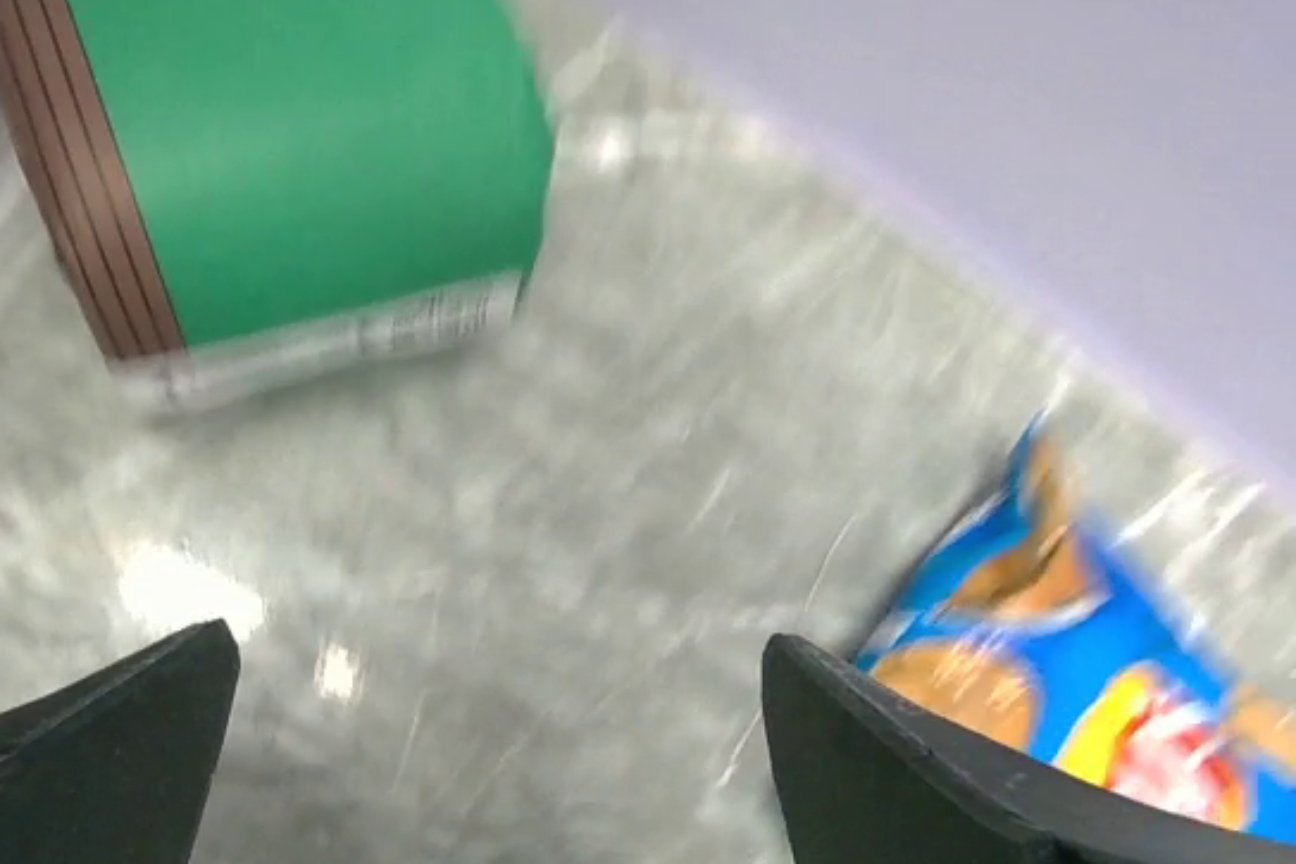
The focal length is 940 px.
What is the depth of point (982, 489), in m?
0.37
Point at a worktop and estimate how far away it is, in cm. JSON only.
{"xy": [558, 560], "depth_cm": 31.7}
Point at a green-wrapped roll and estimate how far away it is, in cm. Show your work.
Pixel: (308, 153)
Opposite edges: (29, 186), (546, 186)
Size in the image = 546 - 29 = 517 px
True size ≈ 11.3 cm
Depth = focal length × true size / size in the image = 940 × 11.3 / 517 = 20.5 cm
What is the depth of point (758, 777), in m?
0.33
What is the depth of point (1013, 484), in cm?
33.5
